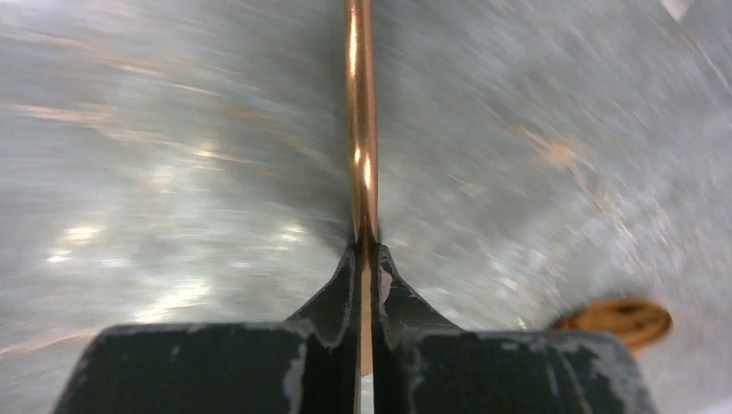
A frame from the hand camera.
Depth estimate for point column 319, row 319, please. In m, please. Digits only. 0.079
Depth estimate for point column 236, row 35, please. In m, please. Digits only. 0.090
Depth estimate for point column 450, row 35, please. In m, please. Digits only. 0.105
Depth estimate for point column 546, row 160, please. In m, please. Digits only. 0.147
